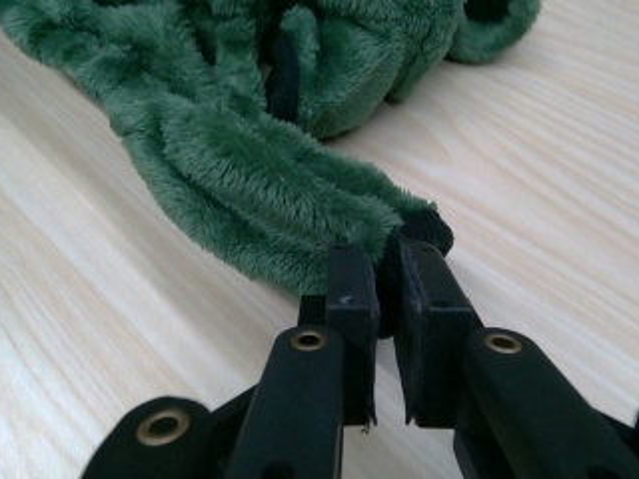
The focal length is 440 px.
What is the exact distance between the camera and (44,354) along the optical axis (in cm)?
13.8

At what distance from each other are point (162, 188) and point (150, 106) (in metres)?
0.023

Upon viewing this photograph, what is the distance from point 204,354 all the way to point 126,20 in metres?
0.112

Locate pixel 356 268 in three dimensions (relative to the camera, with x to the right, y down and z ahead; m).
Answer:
(0.007, 0.006, 0.082)

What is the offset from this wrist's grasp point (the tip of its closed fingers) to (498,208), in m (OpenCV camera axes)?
(0.058, -0.019, 0.059)

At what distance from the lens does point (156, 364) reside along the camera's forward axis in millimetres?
138

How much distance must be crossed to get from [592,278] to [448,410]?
0.114 meters

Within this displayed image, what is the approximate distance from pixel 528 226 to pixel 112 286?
15.4 cm

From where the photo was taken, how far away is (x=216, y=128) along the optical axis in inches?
3.86

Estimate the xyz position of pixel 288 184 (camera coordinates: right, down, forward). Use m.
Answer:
(-0.007, -0.012, 0.094)

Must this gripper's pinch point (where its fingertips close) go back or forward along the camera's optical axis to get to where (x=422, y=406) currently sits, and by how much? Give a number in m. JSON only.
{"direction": "back", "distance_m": 0.039}

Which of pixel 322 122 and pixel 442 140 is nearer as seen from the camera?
pixel 322 122

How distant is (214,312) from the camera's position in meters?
0.147

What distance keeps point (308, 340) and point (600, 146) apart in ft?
0.606

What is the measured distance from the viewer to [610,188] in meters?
0.177

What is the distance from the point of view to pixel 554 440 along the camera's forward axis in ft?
0.157

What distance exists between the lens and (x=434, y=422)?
0.074 metres

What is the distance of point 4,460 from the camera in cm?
12.3

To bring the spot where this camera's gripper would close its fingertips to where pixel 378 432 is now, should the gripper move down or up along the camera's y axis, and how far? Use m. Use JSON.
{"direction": "down", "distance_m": 0.051}

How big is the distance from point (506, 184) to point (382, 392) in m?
0.103

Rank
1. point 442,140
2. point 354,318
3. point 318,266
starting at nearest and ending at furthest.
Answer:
1. point 354,318
2. point 318,266
3. point 442,140

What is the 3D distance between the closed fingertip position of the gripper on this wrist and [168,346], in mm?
73

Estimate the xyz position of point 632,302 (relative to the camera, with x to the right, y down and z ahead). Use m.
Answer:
(0.112, 0.023, 0.151)

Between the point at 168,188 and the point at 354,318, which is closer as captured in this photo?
the point at 354,318

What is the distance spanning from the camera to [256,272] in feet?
0.340

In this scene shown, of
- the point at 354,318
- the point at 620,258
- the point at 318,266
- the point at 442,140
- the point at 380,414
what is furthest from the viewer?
the point at 442,140

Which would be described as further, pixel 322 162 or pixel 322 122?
pixel 322 122
